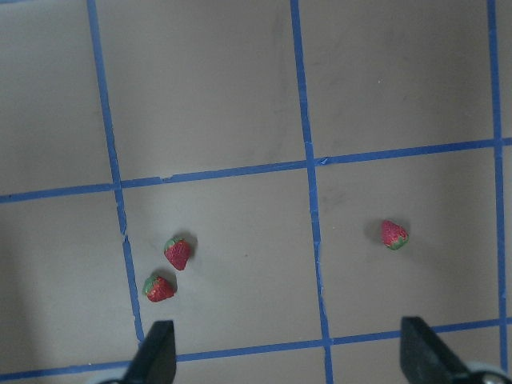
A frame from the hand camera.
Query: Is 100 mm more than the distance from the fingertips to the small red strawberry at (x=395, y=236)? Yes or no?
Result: No
